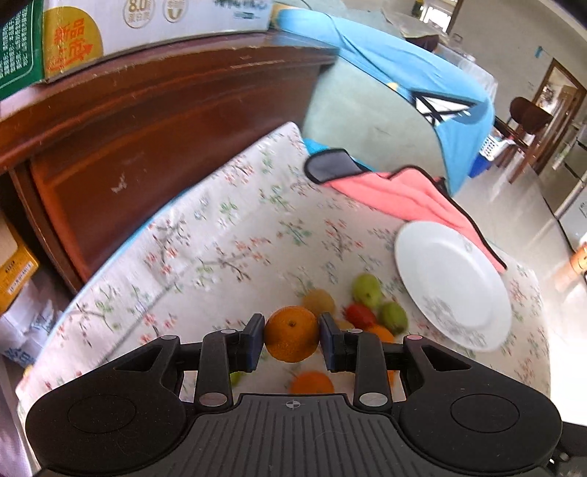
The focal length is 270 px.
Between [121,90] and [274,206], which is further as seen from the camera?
[274,206]

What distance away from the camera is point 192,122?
218 mm

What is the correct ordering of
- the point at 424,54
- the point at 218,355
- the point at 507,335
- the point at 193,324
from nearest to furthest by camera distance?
the point at 218,355 < the point at 193,324 < the point at 507,335 < the point at 424,54

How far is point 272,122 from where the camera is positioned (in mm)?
362

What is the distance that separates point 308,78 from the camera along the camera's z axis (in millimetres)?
377

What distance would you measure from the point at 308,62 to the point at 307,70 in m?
0.05

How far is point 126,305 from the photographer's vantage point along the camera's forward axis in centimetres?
19.2

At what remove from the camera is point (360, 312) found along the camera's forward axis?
0.24 meters

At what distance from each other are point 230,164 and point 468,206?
140.3cm

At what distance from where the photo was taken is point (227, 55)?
18.0 cm

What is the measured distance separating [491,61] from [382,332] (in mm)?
4954

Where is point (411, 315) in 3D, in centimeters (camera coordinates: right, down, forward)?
(12.4, 6.5, 26.8)

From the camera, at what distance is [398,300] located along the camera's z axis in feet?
0.91

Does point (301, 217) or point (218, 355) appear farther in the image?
point (301, 217)

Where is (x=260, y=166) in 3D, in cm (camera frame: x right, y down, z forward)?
(-4.2, -10.8, 32.6)

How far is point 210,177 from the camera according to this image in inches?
10.96

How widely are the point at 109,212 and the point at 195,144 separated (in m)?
0.11

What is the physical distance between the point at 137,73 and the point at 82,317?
0.595ft

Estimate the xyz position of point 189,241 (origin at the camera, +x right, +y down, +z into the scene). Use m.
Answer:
(-0.103, -0.012, 0.256)

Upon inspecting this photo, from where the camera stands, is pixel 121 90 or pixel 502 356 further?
pixel 502 356

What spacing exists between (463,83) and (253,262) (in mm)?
422

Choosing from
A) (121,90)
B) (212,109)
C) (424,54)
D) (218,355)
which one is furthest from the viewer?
(424,54)

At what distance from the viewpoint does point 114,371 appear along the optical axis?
6.3cm
